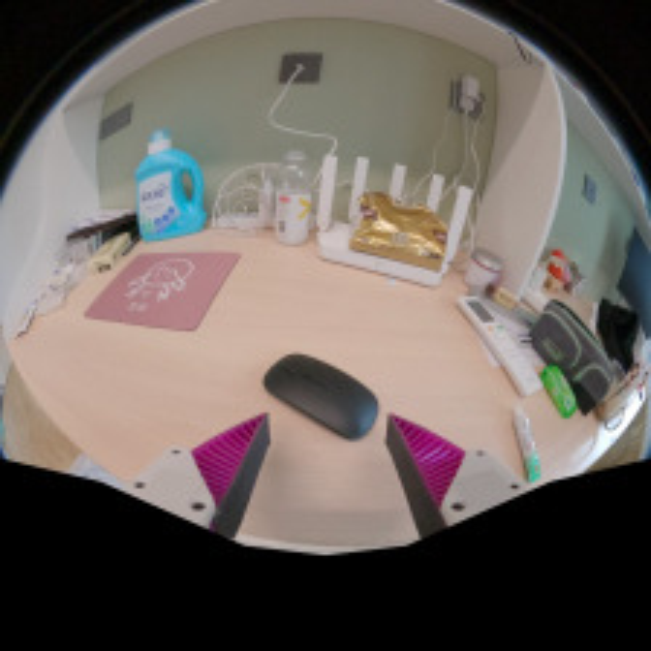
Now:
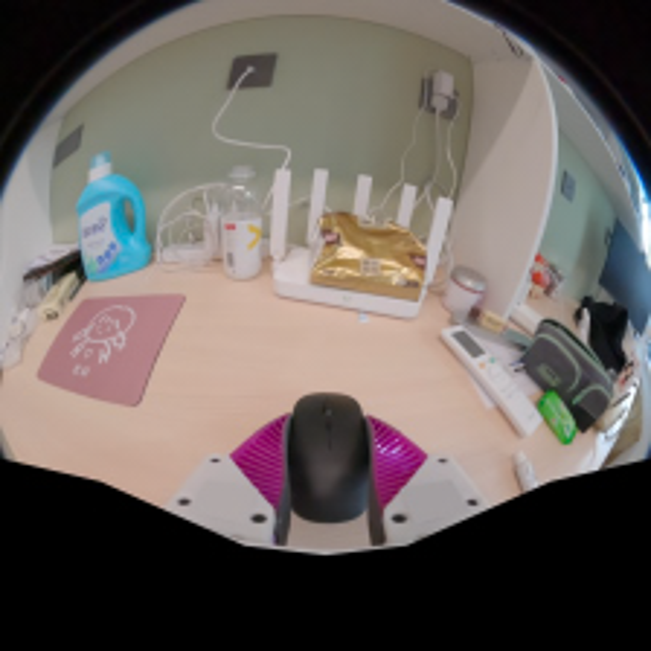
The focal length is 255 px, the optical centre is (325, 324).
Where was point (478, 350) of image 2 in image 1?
[488, 317]
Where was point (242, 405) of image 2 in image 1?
[287, 332]
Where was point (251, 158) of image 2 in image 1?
[301, 144]
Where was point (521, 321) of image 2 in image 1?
[533, 303]
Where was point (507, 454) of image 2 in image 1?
[506, 407]
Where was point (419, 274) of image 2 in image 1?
[441, 248]
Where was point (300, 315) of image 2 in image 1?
[339, 274]
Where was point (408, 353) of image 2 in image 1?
[427, 312]
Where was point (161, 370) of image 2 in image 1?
[219, 306]
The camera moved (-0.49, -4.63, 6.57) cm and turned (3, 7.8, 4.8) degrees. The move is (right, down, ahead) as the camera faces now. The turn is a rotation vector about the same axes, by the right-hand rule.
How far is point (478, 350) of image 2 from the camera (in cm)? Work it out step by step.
Same point in image 1: (488, 317)
Lens distortion: too large to triangulate
Depth ≈ 30.0 cm
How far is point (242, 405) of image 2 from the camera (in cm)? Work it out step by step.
Same point in image 1: (287, 332)
Lens distortion: too large to triangulate
Depth ≈ 22.7 cm
